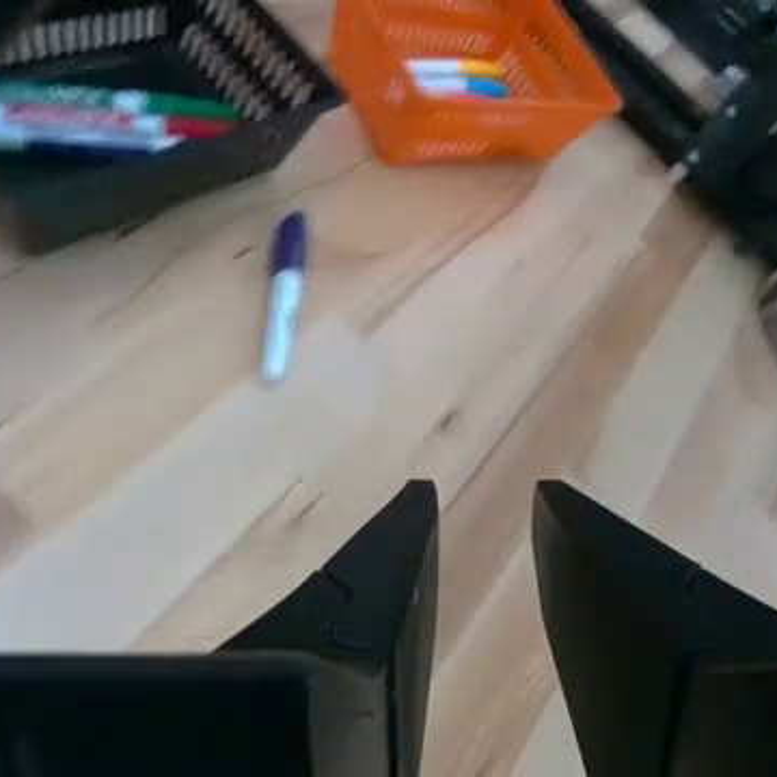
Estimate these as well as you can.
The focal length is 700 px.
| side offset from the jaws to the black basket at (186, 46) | left 5.1 inches |
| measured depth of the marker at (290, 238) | 12.3 inches |
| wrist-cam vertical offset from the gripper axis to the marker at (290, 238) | up 0.6 inches |
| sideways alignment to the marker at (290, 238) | left 2.9 inches |
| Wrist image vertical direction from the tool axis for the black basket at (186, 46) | up |
